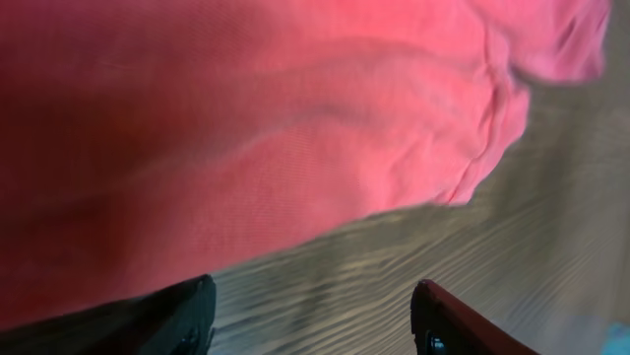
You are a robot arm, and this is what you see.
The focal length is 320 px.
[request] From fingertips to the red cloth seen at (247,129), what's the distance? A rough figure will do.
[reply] 5cm in a straight line.
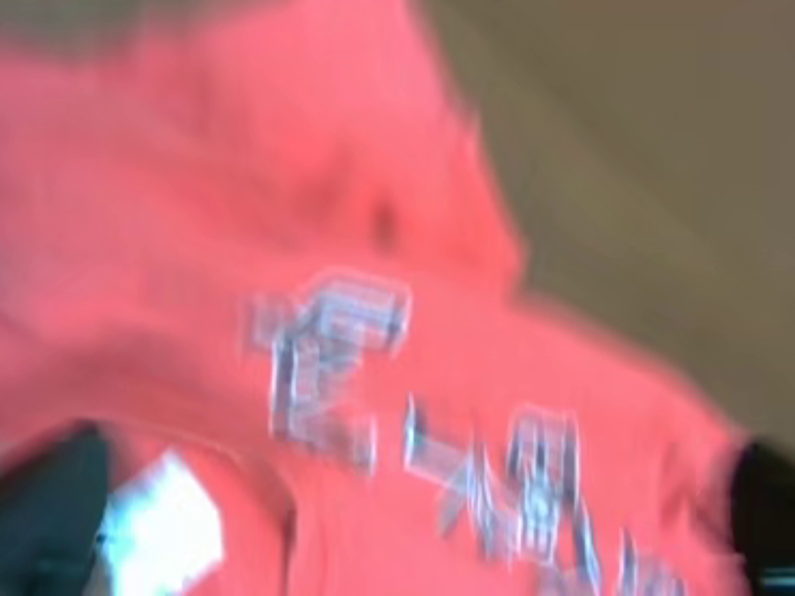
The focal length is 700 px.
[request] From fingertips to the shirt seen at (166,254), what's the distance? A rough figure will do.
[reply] 18cm in a straight line.
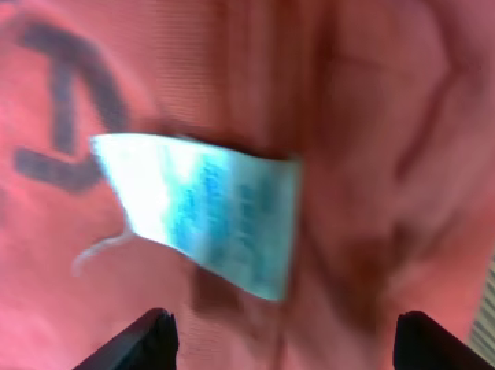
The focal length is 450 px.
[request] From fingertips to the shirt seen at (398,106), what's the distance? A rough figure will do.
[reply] 7cm in a straight line.
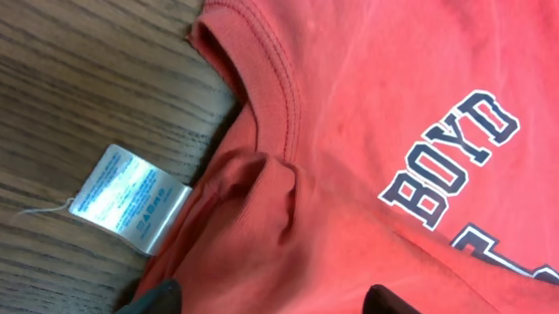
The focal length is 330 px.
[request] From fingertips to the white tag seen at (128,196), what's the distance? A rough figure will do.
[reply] 8cm in a straight line.
